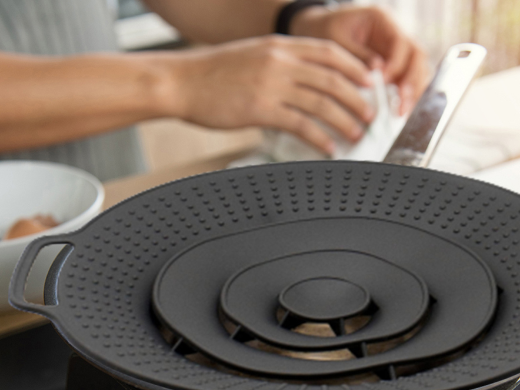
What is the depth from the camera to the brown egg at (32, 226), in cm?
68.8
